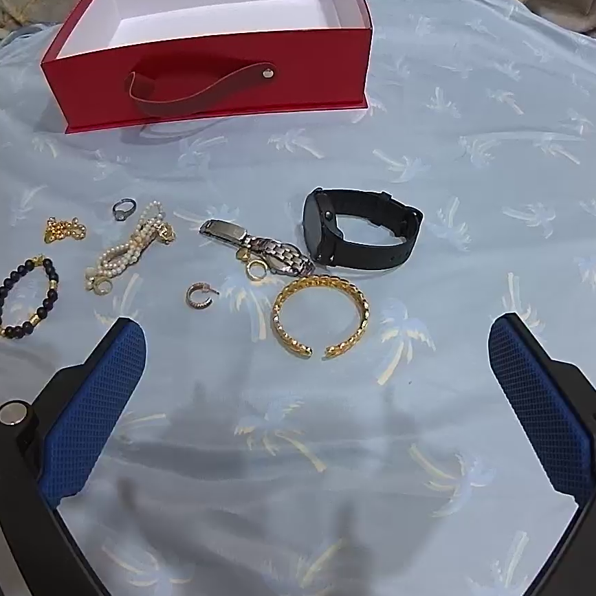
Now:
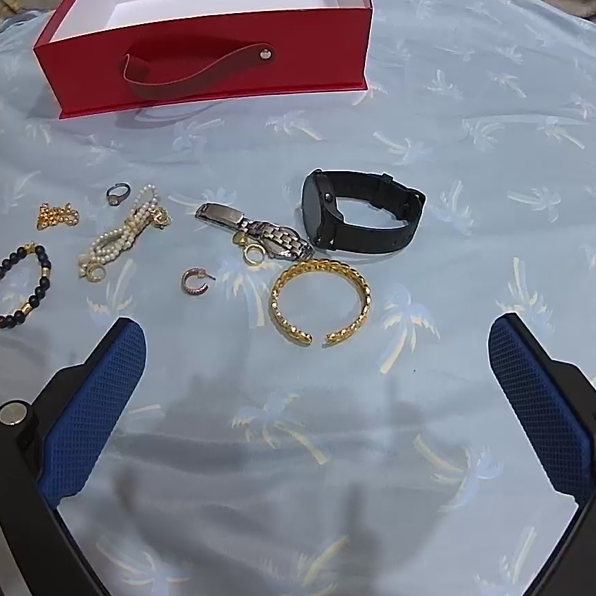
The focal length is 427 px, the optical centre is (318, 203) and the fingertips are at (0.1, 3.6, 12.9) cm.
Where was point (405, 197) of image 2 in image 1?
[403, 215]
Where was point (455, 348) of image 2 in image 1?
[450, 360]
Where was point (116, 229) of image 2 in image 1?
[122, 244]
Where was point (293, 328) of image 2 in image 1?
[294, 341]
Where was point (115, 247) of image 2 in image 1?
[122, 262]
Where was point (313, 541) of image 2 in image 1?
[312, 543]
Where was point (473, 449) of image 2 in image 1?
[467, 457]
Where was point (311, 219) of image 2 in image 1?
[312, 236]
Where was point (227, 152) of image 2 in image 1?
[231, 169]
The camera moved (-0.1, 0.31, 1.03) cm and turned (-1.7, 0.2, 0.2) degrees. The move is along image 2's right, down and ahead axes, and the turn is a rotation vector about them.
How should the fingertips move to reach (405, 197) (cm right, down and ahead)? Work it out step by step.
In image 1: (403, 215)
Lens distortion: small
With the camera's turn undone = (403, 215) rotated by (1.7, -0.2, -0.2) degrees = (401, 202)
Shift in y = 202 − 197 = 5 px, too small to triangulate
Estimated depth ≈ 28.9 cm
Right of the camera = (x − centre x) × depth / focal length = (405 − 318) × 28.9 / 427 = 5.9 cm
Down from the camera = (y − centre y) × depth / focal length = (197 − 203) × 28.9 / 427 = -0.4 cm
From the fingertips = (right, down, depth) − fingertips = (5.9, -0.4, 28.9) − (0.1, 3.6, 12.9) = (5.8, -4.0, 16.0) cm
Would closing now pinch that exact spot? no
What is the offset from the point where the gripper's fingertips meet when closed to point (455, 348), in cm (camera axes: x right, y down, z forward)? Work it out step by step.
In image 1: (450, 360)
Lens distortion: too large to triangulate
Estimated depth ≈ 23.1 cm
Right of the camera ≈ 8.0 cm
Down from the camera ≈ 8.5 cm
From the fingertips = (right, down, depth) − fingertips = (8.0, 8.5, 23.1) − (0.1, 3.6, 12.9) = (7.9, 4.9, 10.2) cm
Would closing now pinch that exact spot? no
